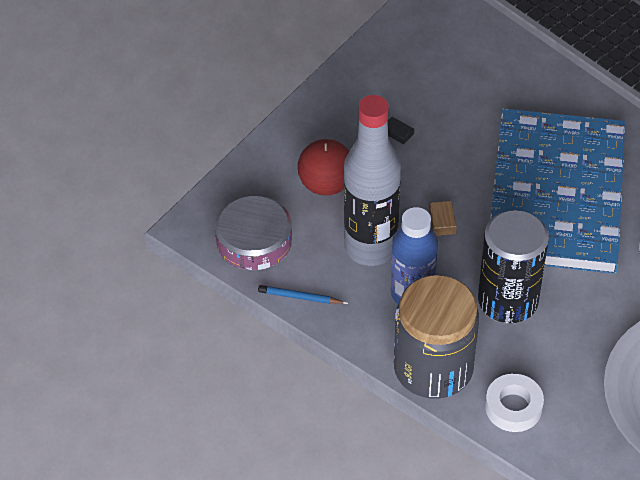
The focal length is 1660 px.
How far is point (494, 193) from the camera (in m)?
1.877
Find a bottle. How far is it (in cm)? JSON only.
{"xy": [412, 251], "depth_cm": 173.0}
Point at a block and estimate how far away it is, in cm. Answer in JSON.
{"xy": [399, 130], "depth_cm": 194.6}
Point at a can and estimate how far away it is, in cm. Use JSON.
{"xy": [512, 266], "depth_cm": 170.6}
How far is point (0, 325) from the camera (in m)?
2.649
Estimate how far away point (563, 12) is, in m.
2.054
